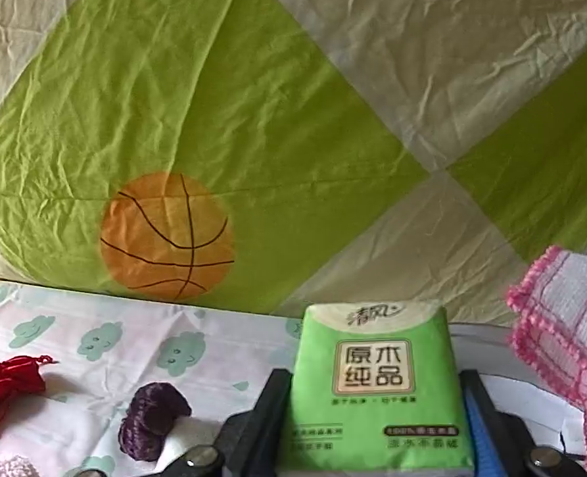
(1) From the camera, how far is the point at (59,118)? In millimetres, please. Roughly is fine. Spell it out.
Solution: Three hundred thirty-eight millimetres.
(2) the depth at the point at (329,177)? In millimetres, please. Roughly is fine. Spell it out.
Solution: Three hundred forty-four millimetres.
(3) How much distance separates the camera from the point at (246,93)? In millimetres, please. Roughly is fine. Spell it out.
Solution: Three hundred nineteen millimetres.
